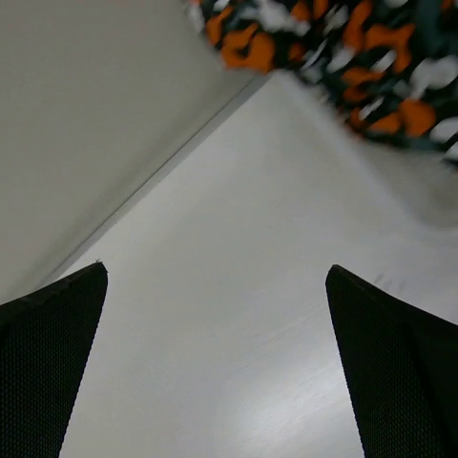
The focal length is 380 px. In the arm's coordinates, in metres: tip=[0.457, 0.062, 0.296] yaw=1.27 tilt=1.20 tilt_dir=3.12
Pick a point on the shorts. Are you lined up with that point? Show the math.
Shorts: at (393, 57)
Spot straight below the gripper: (384, 300)
Gap right in the image ≈ 0.044 m
Gap up in the image ≈ 0.204 m
Image right, in the arm's axes = (cos(yaw), sin(yaw)) = (cos(1.27), sin(1.27)) = (0.296, 0.955)
Image up, in the arm's axes = (-sin(yaw), cos(yaw)) = (-0.955, 0.296)
Move = gap right × image right + gap up × image up = 0.044 × (0.296, 0.955) + 0.204 × (-0.955, 0.296) = (-0.182, 0.102) m
New position = tip + move = (0.457, 0.062) + (-0.182, 0.102) = (0.275, 0.164) m
Distance to move = √((-0.182)² + 0.102²) = 0.209 m
Lined up (within 0.02 m)? 0.209 ≥ 0.02, so no
